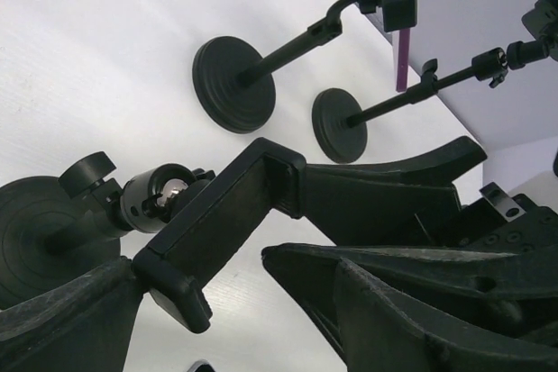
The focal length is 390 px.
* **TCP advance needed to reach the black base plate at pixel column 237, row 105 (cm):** 29.7
